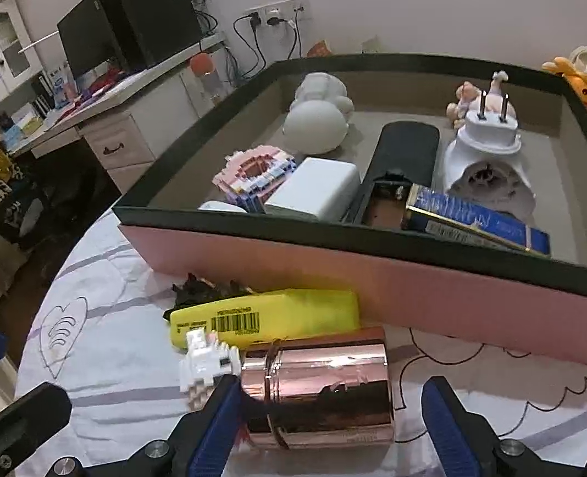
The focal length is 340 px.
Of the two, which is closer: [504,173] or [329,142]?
[504,173]

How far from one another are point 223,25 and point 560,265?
1388 millimetres

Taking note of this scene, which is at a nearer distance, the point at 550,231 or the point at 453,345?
the point at 453,345

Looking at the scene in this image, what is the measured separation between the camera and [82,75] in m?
1.315

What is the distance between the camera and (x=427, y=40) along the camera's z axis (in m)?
0.894

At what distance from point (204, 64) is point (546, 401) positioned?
114.5 centimetres

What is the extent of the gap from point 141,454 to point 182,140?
8.59 inches

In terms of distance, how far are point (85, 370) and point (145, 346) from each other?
5.3 centimetres

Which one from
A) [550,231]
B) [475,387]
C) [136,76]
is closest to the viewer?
[475,387]

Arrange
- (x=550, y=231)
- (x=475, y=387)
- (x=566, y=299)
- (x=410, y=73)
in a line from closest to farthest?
(x=566, y=299), (x=475, y=387), (x=550, y=231), (x=410, y=73)

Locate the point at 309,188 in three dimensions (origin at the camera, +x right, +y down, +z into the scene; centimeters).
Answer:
(0.9, -3.0, 19.9)

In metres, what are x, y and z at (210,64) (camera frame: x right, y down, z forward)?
(-0.279, -0.573, 0.980)

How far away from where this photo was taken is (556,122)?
0.221m

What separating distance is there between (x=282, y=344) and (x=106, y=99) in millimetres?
1034

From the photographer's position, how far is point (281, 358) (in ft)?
0.369

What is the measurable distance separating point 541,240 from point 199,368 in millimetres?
170

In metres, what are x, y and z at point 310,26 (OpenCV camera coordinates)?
(0.036, -0.745, 1.015)

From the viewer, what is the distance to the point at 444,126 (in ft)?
0.855

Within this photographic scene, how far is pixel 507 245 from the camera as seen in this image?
0.448ft

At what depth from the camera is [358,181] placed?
0.671 ft

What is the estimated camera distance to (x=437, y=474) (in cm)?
9.8

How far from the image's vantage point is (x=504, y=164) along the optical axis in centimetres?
15.5

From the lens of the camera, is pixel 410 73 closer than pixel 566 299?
No
